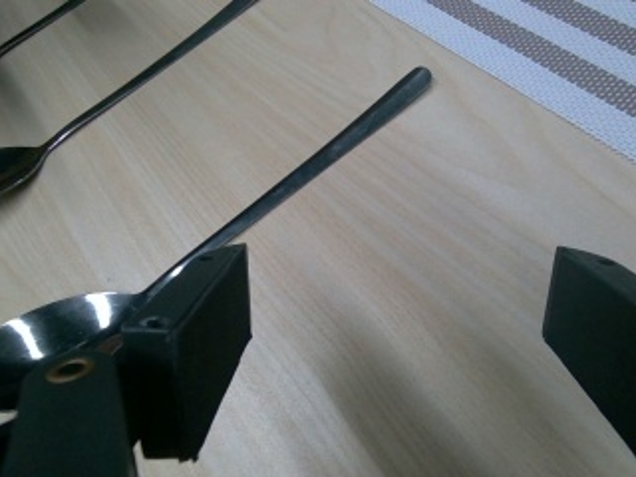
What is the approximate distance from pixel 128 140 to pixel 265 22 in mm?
82

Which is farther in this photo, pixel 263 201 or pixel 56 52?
pixel 56 52

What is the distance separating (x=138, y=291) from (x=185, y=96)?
89 mm

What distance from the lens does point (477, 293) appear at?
0.413 feet

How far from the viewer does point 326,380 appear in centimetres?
12.8

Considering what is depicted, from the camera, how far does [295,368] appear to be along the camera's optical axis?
13.2 centimetres

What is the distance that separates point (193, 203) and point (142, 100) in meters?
0.067

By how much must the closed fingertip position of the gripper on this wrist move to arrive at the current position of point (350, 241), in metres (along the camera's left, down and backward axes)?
(0.007, -0.005, -0.033)

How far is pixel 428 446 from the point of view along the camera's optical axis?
0.113 metres

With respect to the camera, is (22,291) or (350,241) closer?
(350,241)

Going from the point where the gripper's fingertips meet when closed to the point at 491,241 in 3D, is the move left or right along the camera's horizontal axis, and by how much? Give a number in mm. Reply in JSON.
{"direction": "right", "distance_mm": 36}

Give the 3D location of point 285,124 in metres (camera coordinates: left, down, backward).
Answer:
(0.013, -0.045, -0.173)

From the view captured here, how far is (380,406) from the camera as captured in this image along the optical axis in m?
0.121

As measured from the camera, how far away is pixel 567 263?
8.3cm

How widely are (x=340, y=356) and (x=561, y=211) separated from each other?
0.082 metres

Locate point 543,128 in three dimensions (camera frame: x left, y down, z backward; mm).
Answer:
(-78, -38, -142)

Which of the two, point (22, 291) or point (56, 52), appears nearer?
point (22, 291)

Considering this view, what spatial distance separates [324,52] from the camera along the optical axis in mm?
184

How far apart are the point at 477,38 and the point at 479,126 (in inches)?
1.69

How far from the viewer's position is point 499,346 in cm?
11.8

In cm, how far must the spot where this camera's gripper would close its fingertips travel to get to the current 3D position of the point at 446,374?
3.7

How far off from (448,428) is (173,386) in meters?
0.079

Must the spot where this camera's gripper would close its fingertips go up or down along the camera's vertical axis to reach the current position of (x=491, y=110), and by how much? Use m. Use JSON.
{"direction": "up", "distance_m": 0.053}

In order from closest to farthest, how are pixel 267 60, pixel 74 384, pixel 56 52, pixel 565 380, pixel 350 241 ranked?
pixel 74 384 → pixel 565 380 → pixel 350 241 → pixel 267 60 → pixel 56 52

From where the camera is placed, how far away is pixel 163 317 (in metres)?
0.069

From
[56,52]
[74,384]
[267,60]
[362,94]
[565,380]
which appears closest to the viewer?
[74,384]

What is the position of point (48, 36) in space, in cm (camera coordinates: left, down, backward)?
(14.2, -10.7, -24.2)
